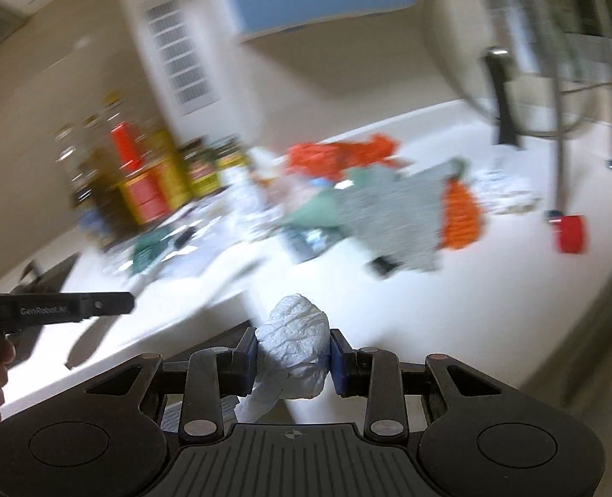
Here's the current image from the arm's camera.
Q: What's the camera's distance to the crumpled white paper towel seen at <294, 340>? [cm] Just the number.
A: 12.2
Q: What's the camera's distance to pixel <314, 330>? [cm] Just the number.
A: 12.7
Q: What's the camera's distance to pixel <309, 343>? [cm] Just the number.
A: 12.2
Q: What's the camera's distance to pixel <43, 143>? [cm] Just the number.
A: 60.8
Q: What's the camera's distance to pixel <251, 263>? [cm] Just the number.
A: 37.1
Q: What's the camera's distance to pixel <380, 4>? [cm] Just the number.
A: 38.8
